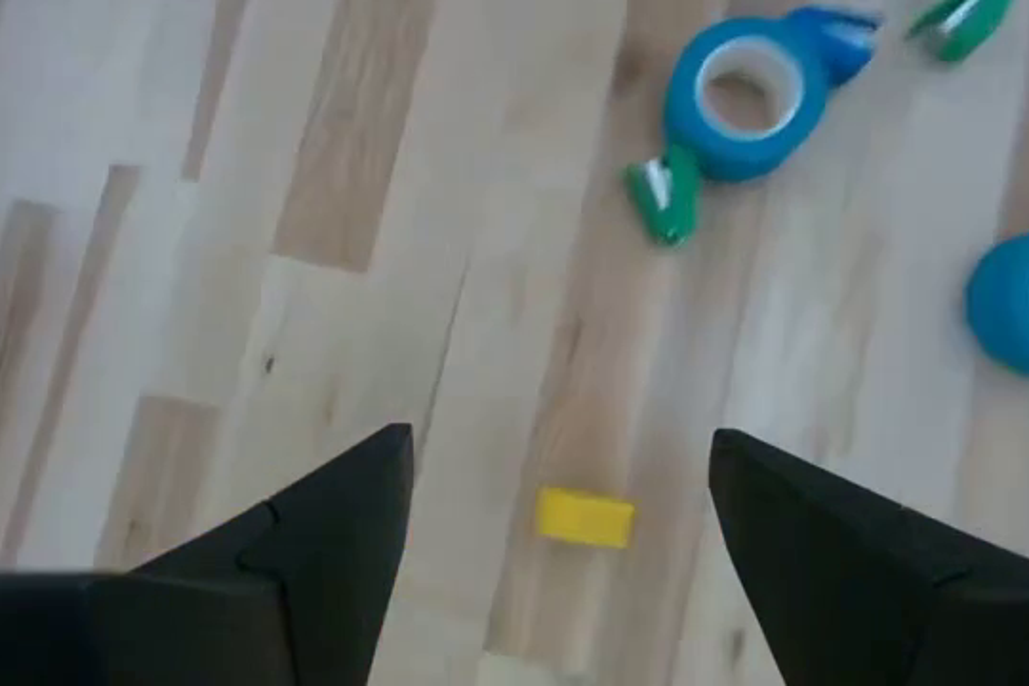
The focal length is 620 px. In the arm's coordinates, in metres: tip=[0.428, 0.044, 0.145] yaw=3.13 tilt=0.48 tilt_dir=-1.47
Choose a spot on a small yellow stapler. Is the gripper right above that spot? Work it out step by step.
Small yellow stapler: at (582, 515)
Where the gripper would land: (550, 430)
Gap right in the picture ≈ 0.012 m
Gap up in the picture ≈ -0.033 m
Picture right, in the arm's axes = (cos(yaw), sin(yaw)) = (cos(3.13), sin(3.13)) = (-1.000, 0.012)
Picture up, in the arm's axes = (-sin(yaw), cos(yaw)) = (-0.012, -1.000)
Move = gap right * picture right + gap up * picture up = 0.012 * (-1.000, 0.012) + (-0.033) * (-0.012, -1.000) = (-0.012, 0.033) m
Target = tip + move = (0.428, 0.044) + (-0.012, 0.033) = (0.416, 0.077) m
Length of the move = sqrt((-0.012)^2 + 0.033^2) = 0.035 m
Lined up (within 0.02 m)? 0.035 >= 0.02, so no
